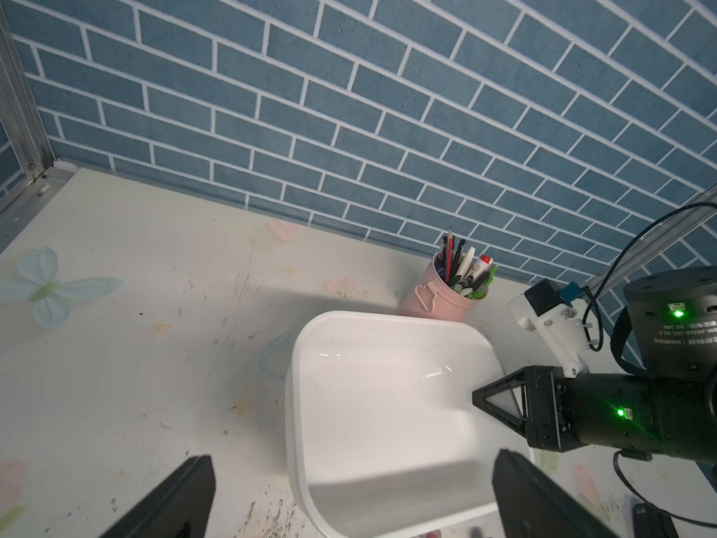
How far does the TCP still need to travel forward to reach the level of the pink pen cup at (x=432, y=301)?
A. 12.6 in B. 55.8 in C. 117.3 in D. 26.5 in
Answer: A
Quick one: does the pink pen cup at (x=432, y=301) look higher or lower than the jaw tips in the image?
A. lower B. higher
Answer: B
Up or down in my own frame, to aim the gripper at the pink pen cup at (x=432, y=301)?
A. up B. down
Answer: B
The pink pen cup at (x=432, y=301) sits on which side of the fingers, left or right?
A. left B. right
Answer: B
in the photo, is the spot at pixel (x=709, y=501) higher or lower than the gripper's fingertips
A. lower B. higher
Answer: A
